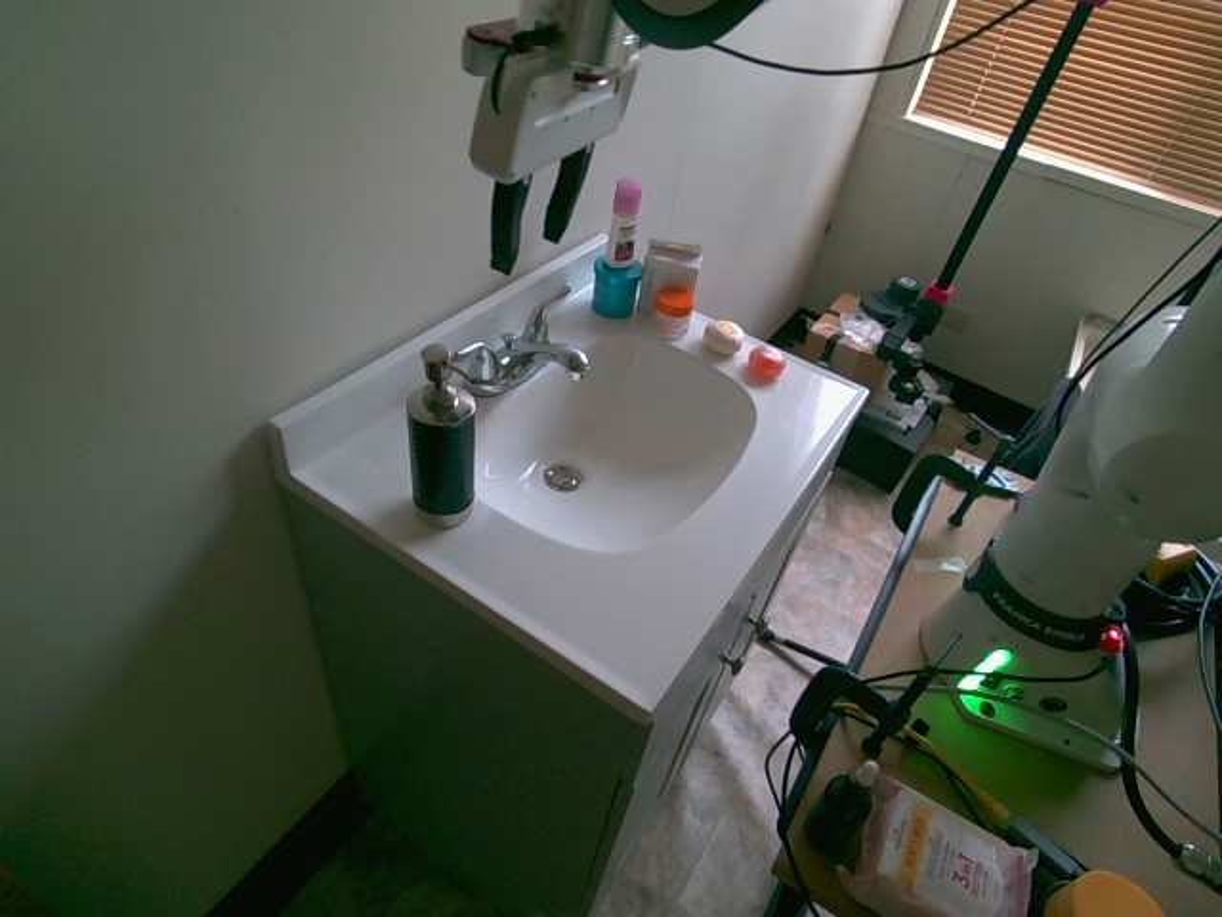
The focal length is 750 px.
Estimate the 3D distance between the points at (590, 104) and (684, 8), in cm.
20.1
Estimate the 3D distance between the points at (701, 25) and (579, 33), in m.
0.13
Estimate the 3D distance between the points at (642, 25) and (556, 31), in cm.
11.0
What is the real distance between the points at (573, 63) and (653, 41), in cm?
10.6
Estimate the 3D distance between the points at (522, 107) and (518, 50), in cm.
3.4
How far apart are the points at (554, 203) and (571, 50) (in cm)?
16.9
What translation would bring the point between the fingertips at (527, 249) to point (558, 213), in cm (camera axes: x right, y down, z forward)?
2.7, -3.7, 1.2
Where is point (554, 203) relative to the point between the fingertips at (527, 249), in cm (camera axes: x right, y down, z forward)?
2.3, -4.4, 0.9
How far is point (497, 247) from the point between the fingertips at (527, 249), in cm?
5.4
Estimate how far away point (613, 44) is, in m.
0.54
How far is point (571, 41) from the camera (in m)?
0.53
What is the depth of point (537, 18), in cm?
52.4
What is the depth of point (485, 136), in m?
0.53
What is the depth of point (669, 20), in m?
0.43
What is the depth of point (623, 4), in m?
0.43
